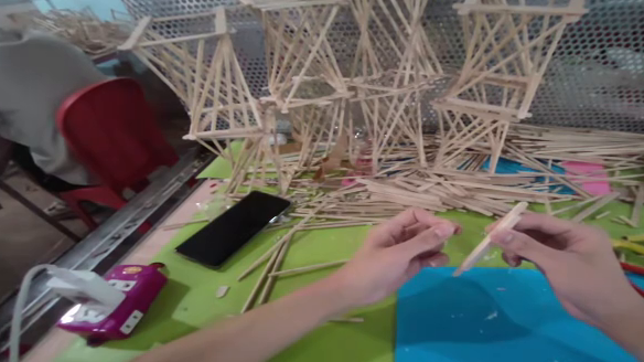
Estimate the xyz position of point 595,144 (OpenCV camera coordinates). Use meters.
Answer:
(0.459, -0.082, 0.551)

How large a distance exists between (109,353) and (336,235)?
288 millimetres

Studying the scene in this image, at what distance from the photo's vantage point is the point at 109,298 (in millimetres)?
351

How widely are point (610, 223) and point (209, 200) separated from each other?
1.870 ft

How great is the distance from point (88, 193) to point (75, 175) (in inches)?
6.87

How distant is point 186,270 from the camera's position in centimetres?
43.1

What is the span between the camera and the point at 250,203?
63.1 centimetres

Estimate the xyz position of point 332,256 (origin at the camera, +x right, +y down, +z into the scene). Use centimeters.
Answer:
(1.5, 12.4, 41.4)

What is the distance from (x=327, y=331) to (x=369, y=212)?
0.218 m

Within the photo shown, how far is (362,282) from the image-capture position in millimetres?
289

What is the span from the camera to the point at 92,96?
1304 millimetres

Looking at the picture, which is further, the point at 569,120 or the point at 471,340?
the point at 569,120

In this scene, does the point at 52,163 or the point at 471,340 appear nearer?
the point at 471,340

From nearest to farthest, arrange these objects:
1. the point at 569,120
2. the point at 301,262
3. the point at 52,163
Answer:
the point at 301,262, the point at 569,120, the point at 52,163

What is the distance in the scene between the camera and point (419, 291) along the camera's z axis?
345mm

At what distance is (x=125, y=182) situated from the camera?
1483 millimetres

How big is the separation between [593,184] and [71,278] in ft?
2.142

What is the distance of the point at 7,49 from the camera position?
1.171m

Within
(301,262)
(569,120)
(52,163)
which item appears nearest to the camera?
(301,262)

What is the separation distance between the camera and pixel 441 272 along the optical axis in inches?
14.35

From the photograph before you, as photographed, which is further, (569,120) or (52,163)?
(52,163)

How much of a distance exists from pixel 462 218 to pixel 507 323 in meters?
0.185

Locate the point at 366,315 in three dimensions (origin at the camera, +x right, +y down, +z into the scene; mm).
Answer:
(47, 182, 331)
